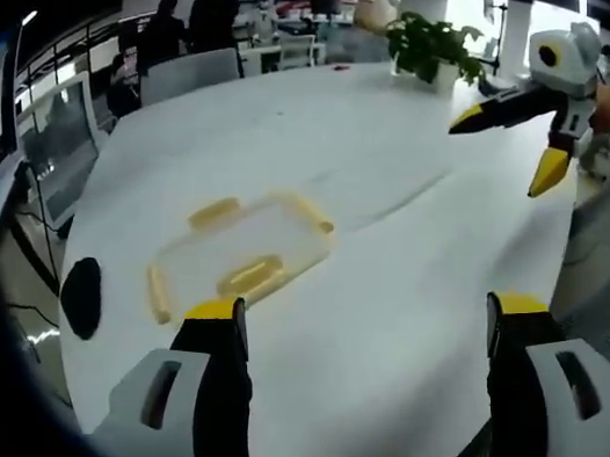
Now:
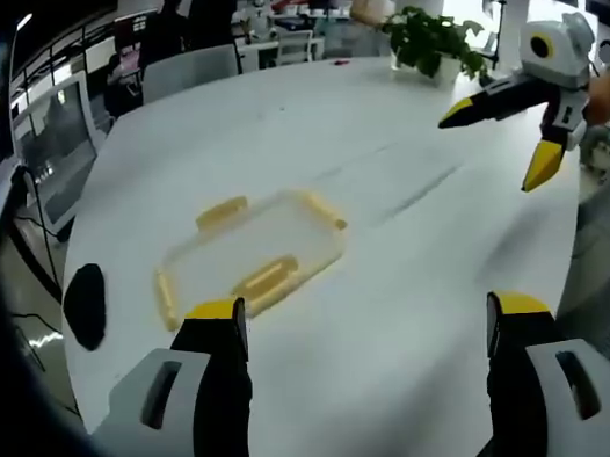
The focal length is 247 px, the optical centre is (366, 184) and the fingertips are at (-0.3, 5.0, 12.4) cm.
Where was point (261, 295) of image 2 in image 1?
[246, 291]
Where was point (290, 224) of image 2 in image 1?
[279, 225]
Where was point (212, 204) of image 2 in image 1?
[205, 204]
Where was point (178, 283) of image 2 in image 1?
[170, 278]
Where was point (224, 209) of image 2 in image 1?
[215, 209]
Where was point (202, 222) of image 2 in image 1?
[193, 220]
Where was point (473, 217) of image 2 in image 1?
[467, 222]
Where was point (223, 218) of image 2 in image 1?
[213, 218]
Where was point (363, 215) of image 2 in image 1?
[352, 218]
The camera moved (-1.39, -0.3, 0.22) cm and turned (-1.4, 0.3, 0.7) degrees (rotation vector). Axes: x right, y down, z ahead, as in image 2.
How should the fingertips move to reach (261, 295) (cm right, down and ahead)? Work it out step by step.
Same point in image 1: (246, 291)
Lens distortion: too large to triangulate
Estimated depth ≈ 16.4 cm
Right of the camera ≈ -8.1 cm
Down from the camera ≈ 8.5 cm
From the fingertips = (right, down, depth) - fingertips = (-8.1, 8.5, 16.4) - (-0.3, 5.0, 12.4) = (-7.8, 3.5, 4.0) cm
Would the fingertips close on that exact spot? no
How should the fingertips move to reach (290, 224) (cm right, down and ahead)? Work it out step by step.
Same point in image 1: (279, 225)
Lens distortion: too large to triangulate
Estimated depth ≈ 24.9 cm
Right of the camera ≈ -8.1 cm
Down from the camera ≈ 4.2 cm
From the fingertips = (right, down, depth) - fingertips = (-8.1, 4.2, 24.9) - (-0.3, 5.0, 12.4) = (-7.8, -0.8, 12.5) cm
Would the fingertips close on that exact spot? no
